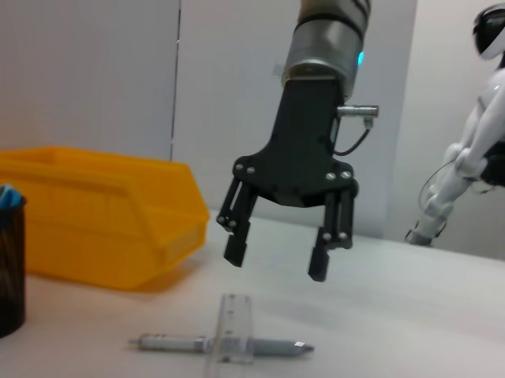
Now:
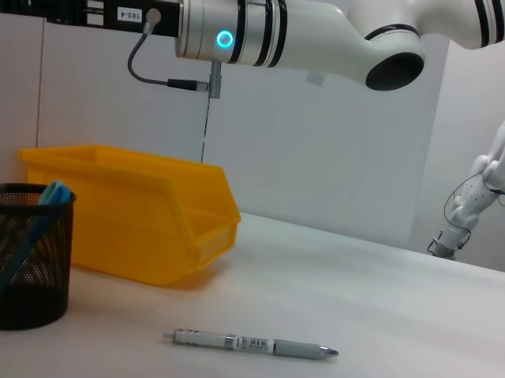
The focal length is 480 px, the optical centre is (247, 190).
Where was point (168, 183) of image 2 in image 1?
[128, 180]
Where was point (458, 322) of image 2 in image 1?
[435, 308]
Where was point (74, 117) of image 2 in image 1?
[29, 118]
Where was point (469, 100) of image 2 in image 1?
[438, 89]
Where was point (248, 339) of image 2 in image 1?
[220, 339]
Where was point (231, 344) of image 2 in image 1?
[201, 346]
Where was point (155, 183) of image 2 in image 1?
[115, 182]
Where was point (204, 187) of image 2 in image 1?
[171, 185]
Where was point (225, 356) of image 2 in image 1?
[194, 359]
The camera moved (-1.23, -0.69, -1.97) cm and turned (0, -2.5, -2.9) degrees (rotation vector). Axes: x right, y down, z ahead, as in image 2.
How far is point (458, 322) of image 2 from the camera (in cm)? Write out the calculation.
In image 1: (435, 308)
Lens distortion: small
Without the rotation = (435, 308) rotated by (0, 2.5, 2.9) degrees = (453, 320)
Parallax in x = 453 - 458 = -5 px, too small to triangulate
Depth: about 53.5 cm
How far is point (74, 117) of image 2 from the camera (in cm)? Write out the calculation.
In image 1: (29, 118)
Lens distortion: small
Without the rotation = (29, 118) rotated by (0, 2.5, 2.9) degrees = (58, 109)
Parallax in x = 58 - 74 = -16 px
Pixels from centre = 58 - 247 = -189 px
Depth = (focal length * move right - pixels from centre * move ahead) / parallax = (480 * (-1.23) - (-189) * (-1.97)) / (-16) = (-590.4 - 372.33) / (-16) = -962.73 / (-16) = 60.2 cm
